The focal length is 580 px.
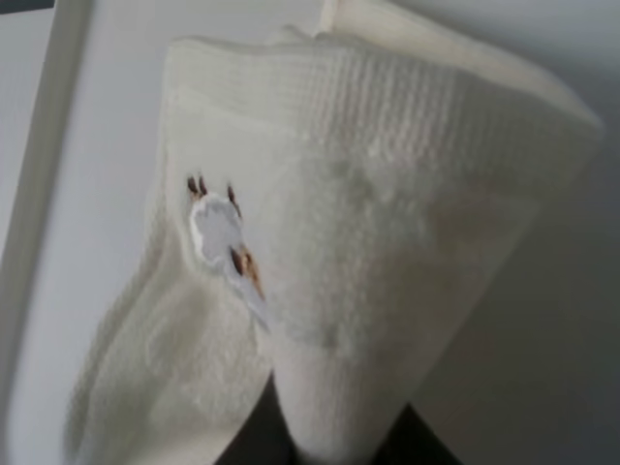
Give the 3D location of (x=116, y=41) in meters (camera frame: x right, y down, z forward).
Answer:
(-0.077, -0.079, 0.239)

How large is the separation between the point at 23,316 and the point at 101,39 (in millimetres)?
127

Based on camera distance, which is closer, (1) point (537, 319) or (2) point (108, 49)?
(1) point (537, 319)

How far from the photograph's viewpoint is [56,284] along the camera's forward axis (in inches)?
9.96

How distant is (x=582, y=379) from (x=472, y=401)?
0.087ft

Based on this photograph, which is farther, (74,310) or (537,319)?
(74,310)

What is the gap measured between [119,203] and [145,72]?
53 mm

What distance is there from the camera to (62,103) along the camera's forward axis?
256 millimetres

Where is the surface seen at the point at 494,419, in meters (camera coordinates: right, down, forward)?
(0.045, 0.044, 0.142)

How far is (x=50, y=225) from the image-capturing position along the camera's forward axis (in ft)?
0.85

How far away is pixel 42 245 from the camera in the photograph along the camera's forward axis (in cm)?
26.2

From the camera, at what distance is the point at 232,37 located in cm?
20.3

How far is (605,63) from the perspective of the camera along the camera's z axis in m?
0.13

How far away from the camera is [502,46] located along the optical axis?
0.483 feet

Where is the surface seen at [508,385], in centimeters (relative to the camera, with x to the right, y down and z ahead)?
(4.8, 3.5, 14.1)

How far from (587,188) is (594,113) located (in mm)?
17

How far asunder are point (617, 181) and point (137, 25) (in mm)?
186

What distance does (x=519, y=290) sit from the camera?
141 mm

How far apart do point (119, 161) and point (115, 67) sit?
0.130 ft

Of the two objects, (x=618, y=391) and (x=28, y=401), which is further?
(x=28, y=401)

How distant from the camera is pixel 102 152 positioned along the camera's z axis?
242 millimetres
